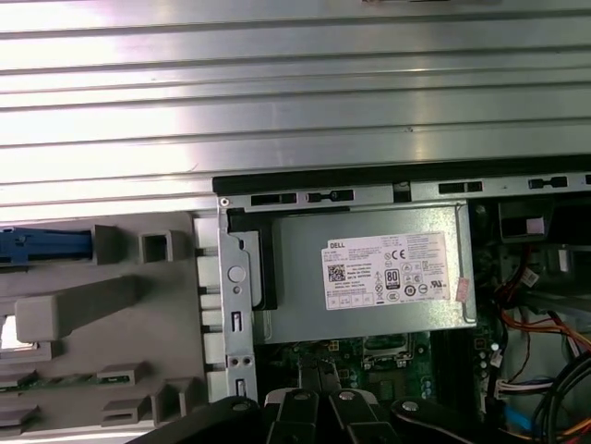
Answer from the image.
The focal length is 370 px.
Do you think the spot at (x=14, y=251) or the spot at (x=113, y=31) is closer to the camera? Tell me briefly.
That's the spot at (x=14, y=251).
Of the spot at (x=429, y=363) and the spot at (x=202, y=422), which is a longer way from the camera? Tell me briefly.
That's the spot at (x=429, y=363).
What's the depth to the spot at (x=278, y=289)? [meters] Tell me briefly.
0.221 meters or so.
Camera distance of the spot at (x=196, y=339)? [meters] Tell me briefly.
Somewhere near 0.370 meters.
